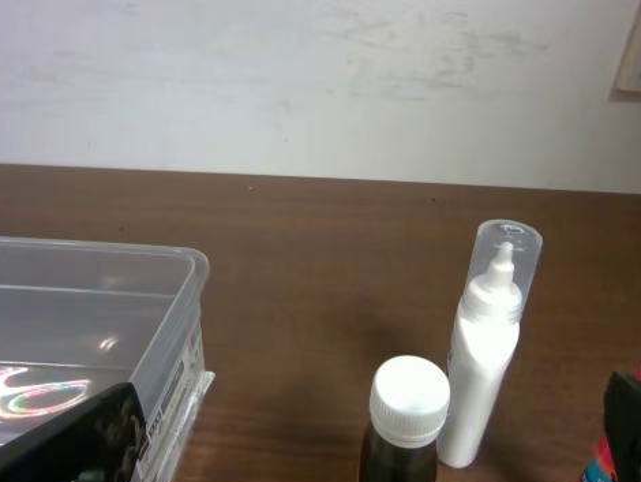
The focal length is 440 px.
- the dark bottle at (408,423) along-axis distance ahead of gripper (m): 0.045
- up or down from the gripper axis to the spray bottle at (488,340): down
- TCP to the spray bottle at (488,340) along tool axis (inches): 4.0
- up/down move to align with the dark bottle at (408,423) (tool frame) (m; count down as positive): 0.052
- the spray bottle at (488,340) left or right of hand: right
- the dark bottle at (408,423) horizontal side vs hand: right
